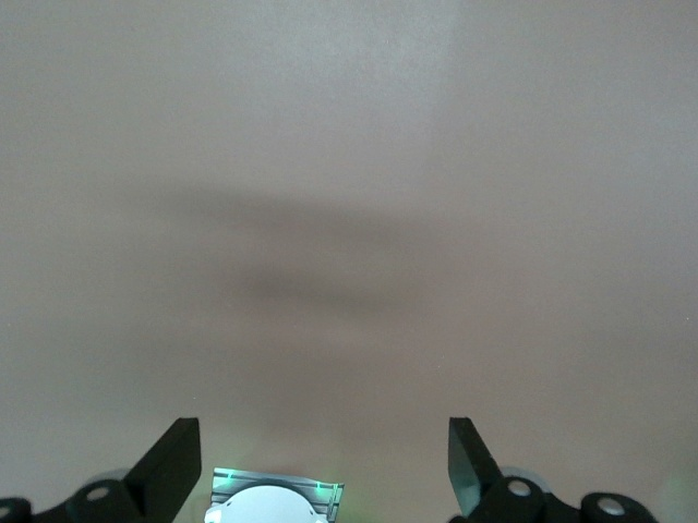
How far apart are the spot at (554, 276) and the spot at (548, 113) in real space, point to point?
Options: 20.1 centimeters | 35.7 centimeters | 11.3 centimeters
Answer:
20.1 centimeters
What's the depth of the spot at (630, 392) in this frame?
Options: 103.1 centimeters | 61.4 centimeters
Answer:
61.4 centimeters
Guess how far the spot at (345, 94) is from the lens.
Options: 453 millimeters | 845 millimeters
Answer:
453 millimeters
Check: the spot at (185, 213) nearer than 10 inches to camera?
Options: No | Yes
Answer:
No
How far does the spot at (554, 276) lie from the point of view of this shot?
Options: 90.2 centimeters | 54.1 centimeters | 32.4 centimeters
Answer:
54.1 centimeters
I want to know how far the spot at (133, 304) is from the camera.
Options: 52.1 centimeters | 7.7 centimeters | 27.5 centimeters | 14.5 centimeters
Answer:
52.1 centimeters
